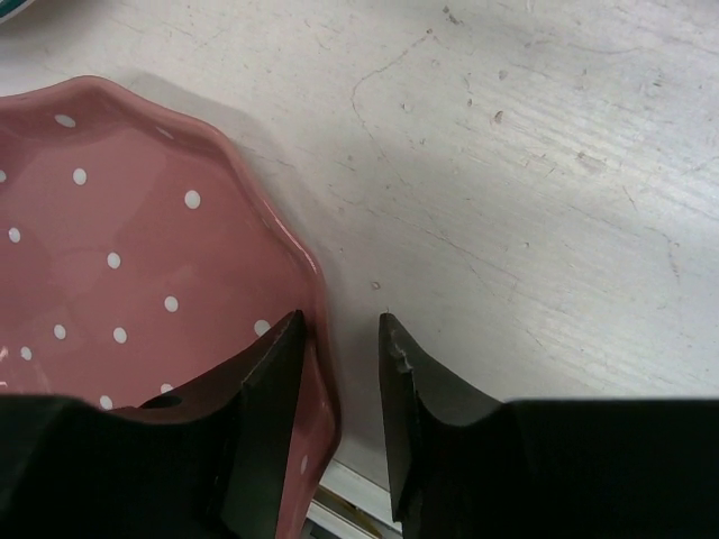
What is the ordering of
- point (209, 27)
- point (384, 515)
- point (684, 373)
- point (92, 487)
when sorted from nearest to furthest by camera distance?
point (92, 487), point (684, 373), point (209, 27), point (384, 515)

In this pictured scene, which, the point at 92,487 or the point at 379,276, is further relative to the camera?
the point at 379,276

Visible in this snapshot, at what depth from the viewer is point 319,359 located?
0.513ft

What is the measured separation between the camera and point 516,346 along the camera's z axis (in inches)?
5.61

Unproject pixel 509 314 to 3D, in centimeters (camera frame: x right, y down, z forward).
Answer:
(4.8, 1.2, 14.1)

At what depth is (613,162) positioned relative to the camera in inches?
4.97

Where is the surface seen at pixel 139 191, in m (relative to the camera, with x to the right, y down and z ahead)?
(-0.081, -0.031, 0.161)

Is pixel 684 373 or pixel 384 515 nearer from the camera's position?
pixel 684 373

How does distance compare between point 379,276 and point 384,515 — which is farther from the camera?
point 384,515

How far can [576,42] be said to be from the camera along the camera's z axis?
124 mm

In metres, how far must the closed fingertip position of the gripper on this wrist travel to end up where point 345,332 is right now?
0.010

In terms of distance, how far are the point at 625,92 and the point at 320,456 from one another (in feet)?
0.492

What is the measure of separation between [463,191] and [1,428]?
0.128 metres

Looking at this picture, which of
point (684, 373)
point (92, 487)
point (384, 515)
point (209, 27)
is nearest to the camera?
point (92, 487)

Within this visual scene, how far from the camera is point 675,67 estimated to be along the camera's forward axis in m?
0.119

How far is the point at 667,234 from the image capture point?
125 millimetres

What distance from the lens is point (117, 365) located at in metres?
0.177

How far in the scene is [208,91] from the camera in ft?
0.518

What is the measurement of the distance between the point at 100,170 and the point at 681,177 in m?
0.193

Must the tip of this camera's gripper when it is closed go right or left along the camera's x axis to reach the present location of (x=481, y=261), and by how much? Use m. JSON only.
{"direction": "right", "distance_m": 0.045}

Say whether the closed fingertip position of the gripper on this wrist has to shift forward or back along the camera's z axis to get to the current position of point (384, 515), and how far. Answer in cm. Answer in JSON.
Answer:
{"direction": "forward", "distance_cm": 2.5}

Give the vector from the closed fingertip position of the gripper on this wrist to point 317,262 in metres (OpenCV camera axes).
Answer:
(-0.008, -0.021, 0.004)

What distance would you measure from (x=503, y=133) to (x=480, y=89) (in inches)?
0.60

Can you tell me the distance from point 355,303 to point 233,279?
4.4cm

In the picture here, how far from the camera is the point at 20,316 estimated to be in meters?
0.187

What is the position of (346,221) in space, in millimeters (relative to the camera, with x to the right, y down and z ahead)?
(-5, -19, 151)

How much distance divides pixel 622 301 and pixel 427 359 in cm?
7.2
